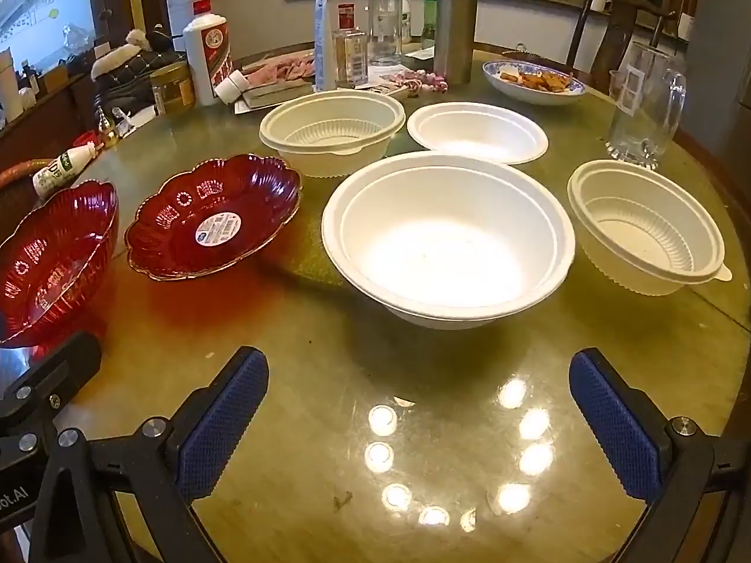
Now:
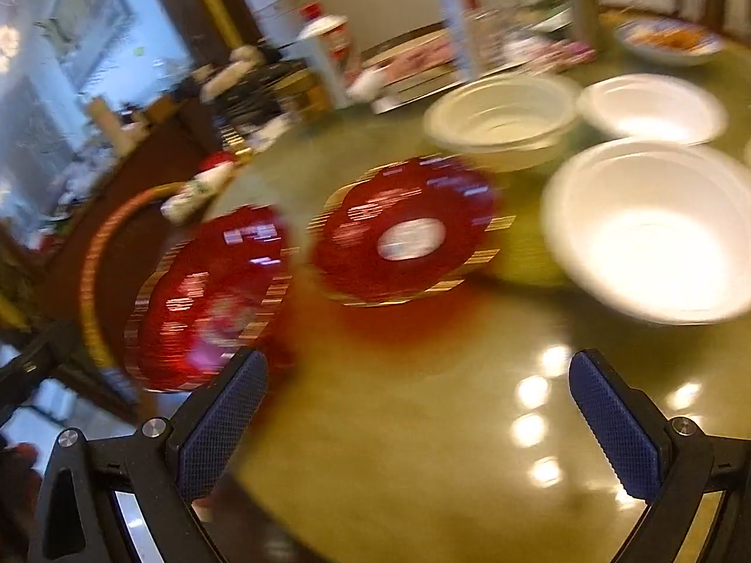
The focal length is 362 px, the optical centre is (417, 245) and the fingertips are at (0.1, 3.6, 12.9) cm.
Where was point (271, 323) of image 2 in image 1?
[82, 288]
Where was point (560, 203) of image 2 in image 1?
[338, 201]
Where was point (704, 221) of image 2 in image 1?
[502, 235]
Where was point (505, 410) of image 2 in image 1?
[279, 398]
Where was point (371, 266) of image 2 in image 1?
[177, 248]
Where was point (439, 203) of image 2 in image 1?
[250, 197]
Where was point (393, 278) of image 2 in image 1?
[193, 261]
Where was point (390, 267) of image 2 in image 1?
[193, 251]
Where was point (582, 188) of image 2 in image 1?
[366, 191]
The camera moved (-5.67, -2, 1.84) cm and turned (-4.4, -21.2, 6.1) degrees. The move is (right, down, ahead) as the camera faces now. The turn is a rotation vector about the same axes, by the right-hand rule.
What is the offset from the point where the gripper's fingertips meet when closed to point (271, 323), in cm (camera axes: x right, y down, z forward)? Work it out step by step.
In image 1: (82, 288)
Lens distortion: too large to triangulate
Depth ≈ 24.1 cm
Right of the camera ≈ -10.5 cm
Down from the camera ≈ 5.6 cm
From the fingertips = (right, down, depth) − fingertips = (-10.5, 5.6, 24.1) − (0.1, 3.6, 12.9) = (-10.6, 2.0, 11.2) cm
Would closing now pinch that exact spot? no
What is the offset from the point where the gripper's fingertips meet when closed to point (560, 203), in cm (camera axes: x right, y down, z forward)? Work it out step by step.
In image 1: (338, 201)
Lens distortion: too large to triangulate
Depth ≈ 20.9 cm
Right of the camera ≈ 8.7 cm
Down from the camera ≈ -2.6 cm
From the fingertips = (right, down, depth) − fingertips = (8.7, -2.6, 20.9) − (0.1, 3.6, 12.9) = (8.6, -6.2, 8.0) cm
Would closing now pinch that exact spot? no
